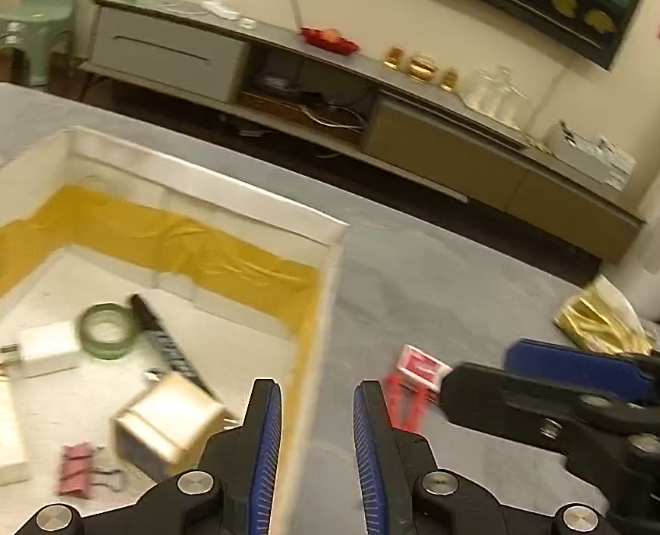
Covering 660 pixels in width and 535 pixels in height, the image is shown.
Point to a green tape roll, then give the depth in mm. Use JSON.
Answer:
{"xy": [104, 331], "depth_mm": 309}

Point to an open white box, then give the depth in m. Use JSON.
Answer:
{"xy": [194, 192], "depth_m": 0.305}

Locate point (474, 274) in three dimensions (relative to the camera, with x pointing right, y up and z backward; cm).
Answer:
(18.3, -0.9, -57.2)

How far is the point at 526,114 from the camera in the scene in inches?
67.65

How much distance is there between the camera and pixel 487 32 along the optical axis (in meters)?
1.561

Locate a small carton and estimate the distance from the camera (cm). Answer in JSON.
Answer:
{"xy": [164, 423], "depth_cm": 22.8}

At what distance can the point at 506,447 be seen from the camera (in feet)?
1.176

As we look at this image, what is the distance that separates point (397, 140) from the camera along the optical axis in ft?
4.933

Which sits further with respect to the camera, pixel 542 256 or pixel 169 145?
pixel 542 256

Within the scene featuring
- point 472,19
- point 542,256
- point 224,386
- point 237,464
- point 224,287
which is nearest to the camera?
point 237,464

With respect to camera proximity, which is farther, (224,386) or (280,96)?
(280,96)

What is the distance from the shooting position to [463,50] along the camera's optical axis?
1618 mm

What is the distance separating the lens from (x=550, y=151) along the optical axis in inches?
66.00

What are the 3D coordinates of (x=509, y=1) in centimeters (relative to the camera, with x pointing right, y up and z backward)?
(65.5, 96.2, -139.8)

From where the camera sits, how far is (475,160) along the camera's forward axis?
1501mm

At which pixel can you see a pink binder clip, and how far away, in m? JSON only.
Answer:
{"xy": [80, 468], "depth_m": 0.218}

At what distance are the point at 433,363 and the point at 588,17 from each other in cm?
166.7

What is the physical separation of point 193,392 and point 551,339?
43.8 centimetres

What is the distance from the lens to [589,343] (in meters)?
0.510

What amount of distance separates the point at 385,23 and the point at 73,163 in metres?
1.598

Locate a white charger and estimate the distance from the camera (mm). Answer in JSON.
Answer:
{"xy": [46, 350], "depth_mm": 259}

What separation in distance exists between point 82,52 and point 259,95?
932mm

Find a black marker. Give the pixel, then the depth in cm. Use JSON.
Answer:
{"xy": [166, 342], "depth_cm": 30.5}
